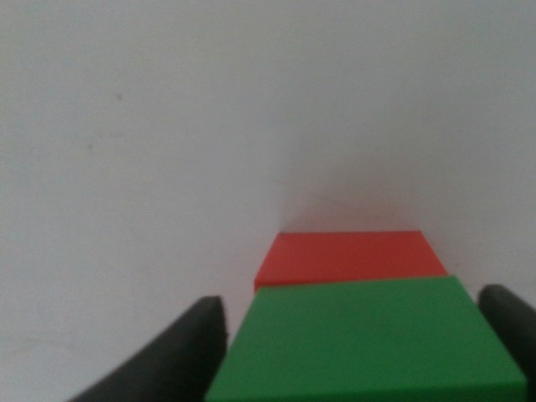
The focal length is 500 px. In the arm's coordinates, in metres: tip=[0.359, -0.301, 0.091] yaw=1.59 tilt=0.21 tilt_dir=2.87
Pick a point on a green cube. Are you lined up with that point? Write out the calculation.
Green cube: pixel (364, 342)
Spot straight below the gripper: (344, 266)
Offset right in the image ≈ -0.001 m
Offset up in the image ≈ 0.009 m (measured parallel to the ground, though from here the point appears below the landing spot)
Image right, in the arm's axes = (cos(yaw), sin(yaw)) = (cos(1.59), sin(1.59)) = (-0.019, 1.000)
Image up, in the arm's axes = (-sin(yaw), cos(yaw)) = (-1.000, -0.019)
Move = offset right × image right + offset up × image up = -0.001 × (-0.019, 1.000) + 0.009 × (-1.000, -0.019) = (-0.009, -0.001) m
Target = tip + move = (0.359, -0.301) + (-0.009, -0.001) = (0.350, -0.302) m
Distance to move = √((-0.009)² + (-0.001)²) = 0.009 m
Lined up (within 0.02 m)? 0.009 < 0.02, so yes
